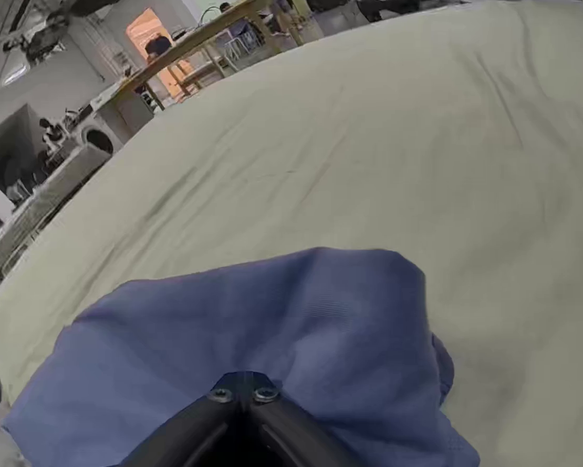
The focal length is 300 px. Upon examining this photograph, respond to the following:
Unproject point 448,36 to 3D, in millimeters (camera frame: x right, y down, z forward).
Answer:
(287, -344, 409)

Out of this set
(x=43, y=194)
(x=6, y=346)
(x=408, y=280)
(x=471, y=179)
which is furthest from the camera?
(x=43, y=194)

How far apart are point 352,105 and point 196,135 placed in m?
0.347

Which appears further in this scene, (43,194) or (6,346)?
(43,194)

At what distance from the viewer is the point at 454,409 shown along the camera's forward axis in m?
0.096

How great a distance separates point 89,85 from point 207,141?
25.993ft

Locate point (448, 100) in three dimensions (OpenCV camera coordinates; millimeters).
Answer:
(161, -133, 258)

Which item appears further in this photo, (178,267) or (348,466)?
(178,267)

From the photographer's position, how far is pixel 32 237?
1327 millimetres

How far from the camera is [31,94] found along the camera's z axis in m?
4.581

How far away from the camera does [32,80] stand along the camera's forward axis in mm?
4533

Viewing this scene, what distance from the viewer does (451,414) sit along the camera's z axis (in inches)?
3.76

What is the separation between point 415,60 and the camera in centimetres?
37.1

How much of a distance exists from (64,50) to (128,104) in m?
5.903

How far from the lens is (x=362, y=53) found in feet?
1.667

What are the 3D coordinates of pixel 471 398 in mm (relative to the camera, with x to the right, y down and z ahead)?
(76, 65, 96)

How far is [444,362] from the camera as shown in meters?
0.109

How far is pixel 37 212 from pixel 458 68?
2.050 m

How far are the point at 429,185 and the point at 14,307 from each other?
0.705 m

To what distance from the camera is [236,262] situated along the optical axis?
0.716 feet

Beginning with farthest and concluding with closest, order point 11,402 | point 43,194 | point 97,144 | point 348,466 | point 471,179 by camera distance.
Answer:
point 97,144, point 43,194, point 11,402, point 471,179, point 348,466

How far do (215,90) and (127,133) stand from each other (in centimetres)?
191.6

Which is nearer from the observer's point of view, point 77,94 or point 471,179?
point 471,179
